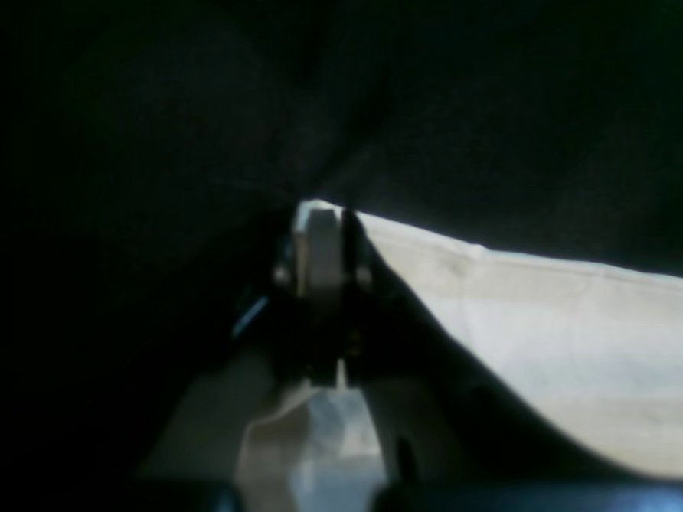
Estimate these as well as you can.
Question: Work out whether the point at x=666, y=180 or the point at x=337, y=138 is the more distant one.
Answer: The point at x=666, y=180.

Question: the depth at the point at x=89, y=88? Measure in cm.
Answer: Roughly 10.7 cm.

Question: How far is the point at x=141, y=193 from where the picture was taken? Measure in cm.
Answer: Roughly 11.0 cm.

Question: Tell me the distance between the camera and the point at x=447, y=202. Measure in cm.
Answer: Roughly 13.6 cm.

